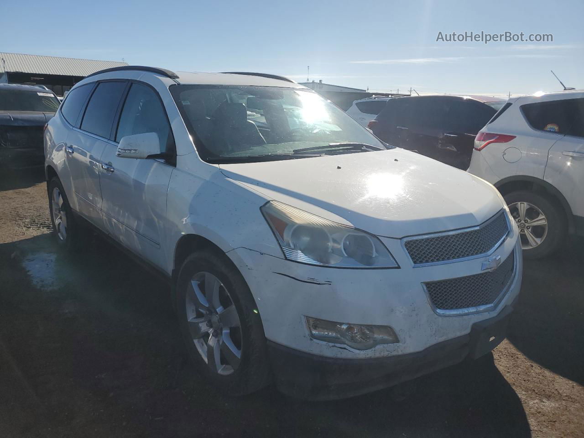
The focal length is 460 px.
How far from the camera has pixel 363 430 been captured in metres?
2.37

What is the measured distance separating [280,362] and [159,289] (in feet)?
7.39

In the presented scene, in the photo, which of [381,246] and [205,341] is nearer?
[381,246]

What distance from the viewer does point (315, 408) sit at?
2.55 meters

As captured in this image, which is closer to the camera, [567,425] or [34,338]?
[567,425]

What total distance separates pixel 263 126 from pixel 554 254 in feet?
11.2

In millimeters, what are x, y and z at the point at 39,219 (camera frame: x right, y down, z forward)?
(-3509, 3, 6340)

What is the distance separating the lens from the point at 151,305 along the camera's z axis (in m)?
3.79

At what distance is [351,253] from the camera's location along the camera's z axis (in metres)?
2.16

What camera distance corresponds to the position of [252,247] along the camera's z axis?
223 centimetres

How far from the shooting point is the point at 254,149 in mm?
3080

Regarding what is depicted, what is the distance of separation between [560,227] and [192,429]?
3.97 meters

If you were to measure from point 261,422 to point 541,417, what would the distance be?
4.96 ft

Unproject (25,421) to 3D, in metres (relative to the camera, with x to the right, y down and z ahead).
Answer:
(-1.42, 1.08, 2.43)

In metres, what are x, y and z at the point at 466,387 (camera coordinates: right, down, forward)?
(1.04, 1.00, 2.71)

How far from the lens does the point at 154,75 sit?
11.4 feet

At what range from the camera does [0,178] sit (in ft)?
30.7

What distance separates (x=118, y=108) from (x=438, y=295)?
3.00 m

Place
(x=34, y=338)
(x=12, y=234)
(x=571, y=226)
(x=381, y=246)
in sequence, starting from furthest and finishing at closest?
(x=12, y=234)
(x=571, y=226)
(x=34, y=338)
(x=381, y=246)

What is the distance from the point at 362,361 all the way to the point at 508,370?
1349 millimetres

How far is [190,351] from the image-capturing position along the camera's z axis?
2.81 m

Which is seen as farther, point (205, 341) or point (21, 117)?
point (21, 117)

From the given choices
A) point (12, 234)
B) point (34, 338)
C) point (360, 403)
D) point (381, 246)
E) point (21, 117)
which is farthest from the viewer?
point (21, 117)
